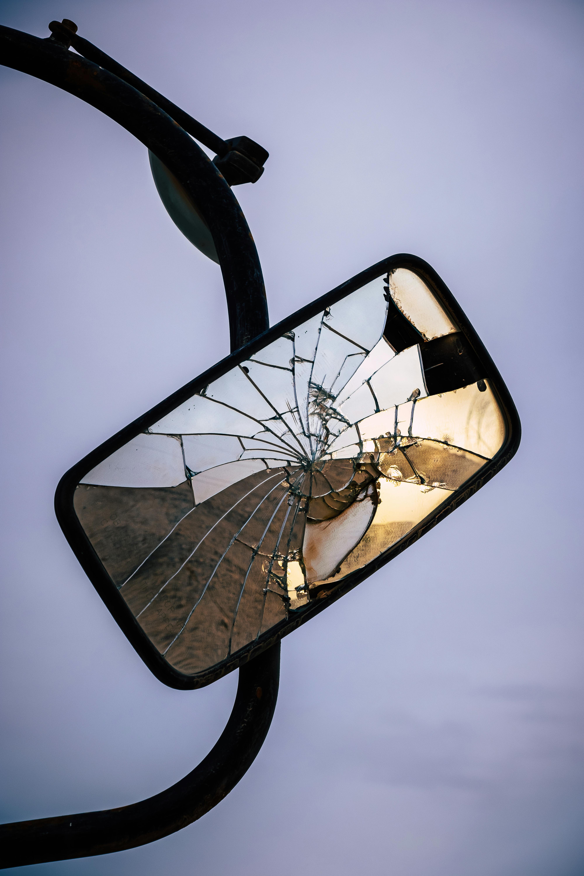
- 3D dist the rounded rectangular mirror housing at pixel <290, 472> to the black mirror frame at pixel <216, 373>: 8 centimeters.
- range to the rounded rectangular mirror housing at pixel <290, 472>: 37 centimeters.
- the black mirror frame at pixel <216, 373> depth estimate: 35 centimeters.
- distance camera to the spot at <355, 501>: 38 centimeters.
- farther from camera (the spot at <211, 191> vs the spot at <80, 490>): The spot at <211, 191>.
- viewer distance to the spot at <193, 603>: 35 centimeters.
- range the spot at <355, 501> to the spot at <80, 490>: 17 centimeters.
